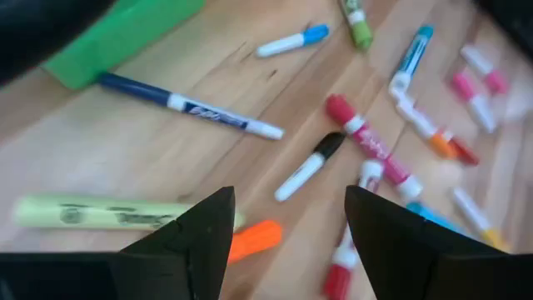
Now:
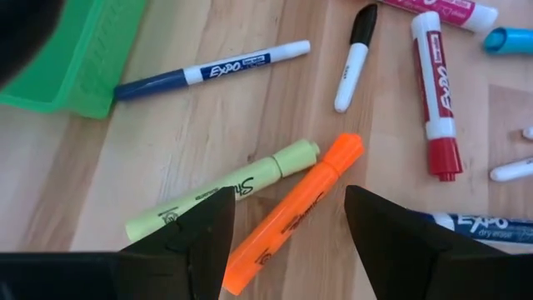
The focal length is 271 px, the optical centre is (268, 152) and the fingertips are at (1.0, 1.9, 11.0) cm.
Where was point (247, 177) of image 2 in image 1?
[167, 214]
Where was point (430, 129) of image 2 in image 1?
[338, 253]
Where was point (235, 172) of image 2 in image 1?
[160, 202]
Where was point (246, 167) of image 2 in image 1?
[172, 204]
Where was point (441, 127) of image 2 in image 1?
[346, 256]
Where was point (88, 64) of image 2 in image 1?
[93, 44]
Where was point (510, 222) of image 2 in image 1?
out of view
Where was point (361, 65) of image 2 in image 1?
[312, 173]
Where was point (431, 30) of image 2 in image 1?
[373, 177]
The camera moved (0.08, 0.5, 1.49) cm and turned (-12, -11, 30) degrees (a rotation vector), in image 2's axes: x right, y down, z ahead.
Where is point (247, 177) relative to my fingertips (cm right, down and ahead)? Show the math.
In image 1: (167, 214)
Lens distortion: small
Corrected for the turn = (167, 214) rotated by (12, 11, -30) degrees = (250, 183)
Shift in y = 183 − 177 = 6 px, too small to triangulate
Depth by eye ≈ 16.1 cm
Right of the camera = (x − centre x) × depth / focal length = (247 − 268) × 16.1 / 271 = -1.2 cm
Down from the camera = (y − centre y) × depth / focal length = (177 − 152) × 16.1 / 271 = 1.5 cm
Offset = (right, down, depth) − fingertips = (-1.2, 1.5, 16.1) − (1.0, 1.9, 11.0) = (-2.2, -0.4, 5.1) cm
Would closing now pinch that exact spot? no
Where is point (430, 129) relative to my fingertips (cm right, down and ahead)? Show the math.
In image 1: (338, 253)
Lens distortion: small
Corrected for the turn = (338, 253) rotated by (12, 11, -30) degrees = (421, 137)
Shift in x = 421 − 430 = -9 px, too small to triangulate
Depth by eye ≈ 18.1 cm
Right of the camera ≈ 11.0 cm
Down from the camera ≈ -1.6 cm
Offset = (right, down, depth) − fingertips = (11.0, -1.6, 18.1) − (1.0, 1.9, 11.0) = (10.0, -3.5, 7.1) cm
Would closing now pinch that exact spot? no
